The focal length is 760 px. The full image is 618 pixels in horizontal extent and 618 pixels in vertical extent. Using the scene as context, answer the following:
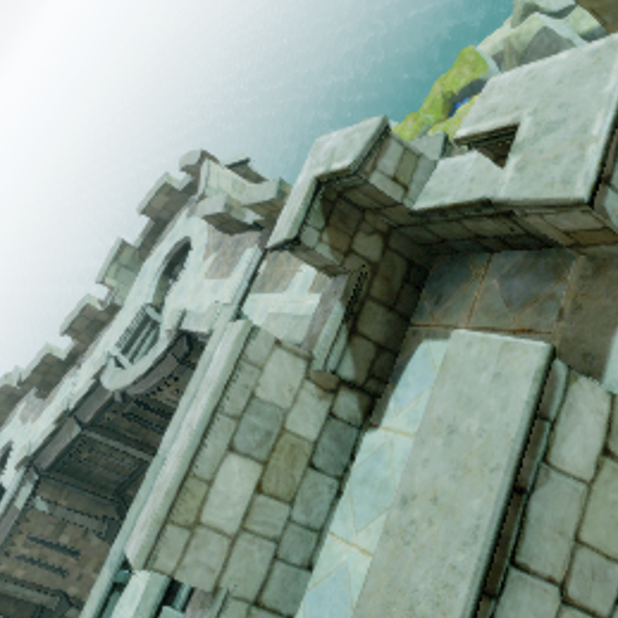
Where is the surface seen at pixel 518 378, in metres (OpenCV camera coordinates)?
(1.12, 0.34, 4.12)

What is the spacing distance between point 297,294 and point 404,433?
14.9 meters

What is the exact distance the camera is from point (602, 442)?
435cm

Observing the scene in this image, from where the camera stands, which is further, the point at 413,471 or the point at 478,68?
the point at 478,68

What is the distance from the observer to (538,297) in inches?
256

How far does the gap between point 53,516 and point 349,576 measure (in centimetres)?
3196

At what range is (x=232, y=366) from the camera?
6988 millimetres

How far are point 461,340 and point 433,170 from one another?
318 cm

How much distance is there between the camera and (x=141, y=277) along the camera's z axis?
114 feet

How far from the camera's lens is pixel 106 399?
33363 millimetres

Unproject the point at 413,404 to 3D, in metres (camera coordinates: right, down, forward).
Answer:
(0.98, 0.82, 7.26)

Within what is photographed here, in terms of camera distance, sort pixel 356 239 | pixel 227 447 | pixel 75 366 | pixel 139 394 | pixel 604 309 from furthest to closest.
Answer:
pixel 75 366 → pixel 139 394 → pixel 356 239 → pixel 227 447 → pixel 604 309

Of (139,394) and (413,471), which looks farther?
(139,394)

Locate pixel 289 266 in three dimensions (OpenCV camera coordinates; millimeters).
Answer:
(-549, -1452, 23263)

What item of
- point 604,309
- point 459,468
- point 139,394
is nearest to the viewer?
point 459,468

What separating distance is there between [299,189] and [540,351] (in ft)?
13.1

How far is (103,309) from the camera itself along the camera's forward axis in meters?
35.1

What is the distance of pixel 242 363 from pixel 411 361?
1.69 meters

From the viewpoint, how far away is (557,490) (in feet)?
13.7

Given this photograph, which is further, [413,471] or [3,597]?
[3,597]

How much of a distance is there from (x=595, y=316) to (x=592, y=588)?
1.54 metres

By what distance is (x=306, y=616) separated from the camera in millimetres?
7251

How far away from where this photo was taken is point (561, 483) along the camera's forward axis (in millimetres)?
4195
